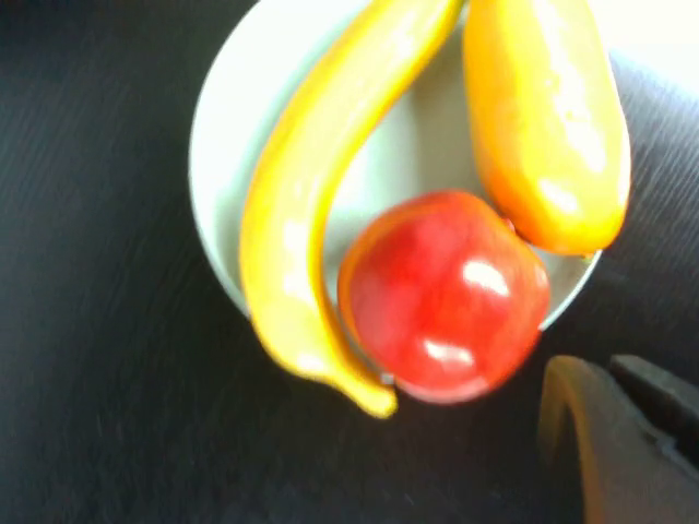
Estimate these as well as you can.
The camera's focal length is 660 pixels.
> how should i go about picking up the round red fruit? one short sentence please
grip it gently around its sides, since it's round and shiny and could slip or roll.
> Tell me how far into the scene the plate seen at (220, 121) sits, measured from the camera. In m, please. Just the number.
0.289
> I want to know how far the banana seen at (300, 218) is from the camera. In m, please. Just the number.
0.274
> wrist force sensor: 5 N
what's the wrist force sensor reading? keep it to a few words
5 N
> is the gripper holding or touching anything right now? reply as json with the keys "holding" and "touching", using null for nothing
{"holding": null, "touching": null}
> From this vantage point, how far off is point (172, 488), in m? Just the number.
0.322
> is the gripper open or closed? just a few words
can't tell, only partly in view
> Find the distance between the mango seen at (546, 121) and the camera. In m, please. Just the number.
0.236
